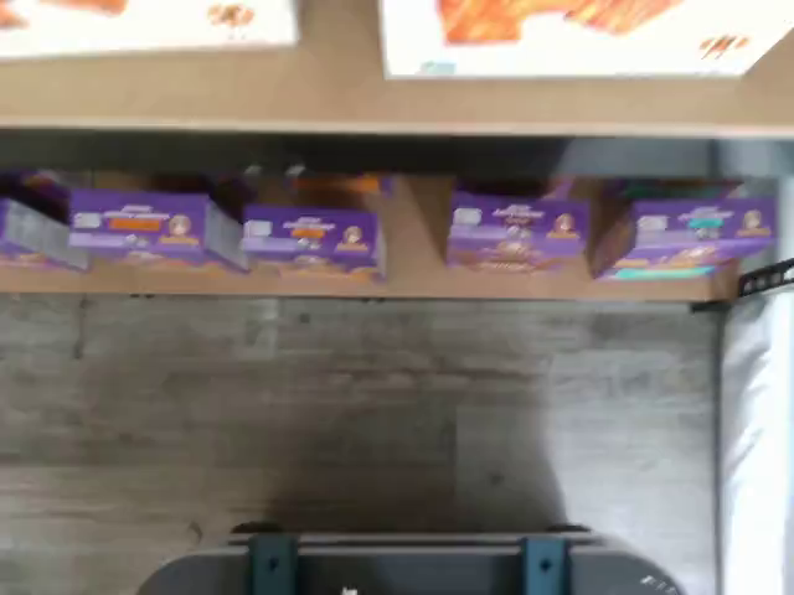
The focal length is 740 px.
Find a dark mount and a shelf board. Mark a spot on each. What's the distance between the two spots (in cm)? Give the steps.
Dark mount: pixel (397, 565), depth ~ 68.0 cm
Shelf board: pixel (347, 92), depth ~ 30.2 cm
Gap in the image plane ~ 31.9 cm
Depth gap = 68.0 - 30.2 = 37.8 cm
Straight-line distance = sqrt(gap in the image plane**2 + depth gap**2) = sqrt(31.9**2 + 37.8**2) = 49.5 cm
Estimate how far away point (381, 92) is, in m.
0.302
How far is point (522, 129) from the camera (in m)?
0.303
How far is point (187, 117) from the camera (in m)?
0.304
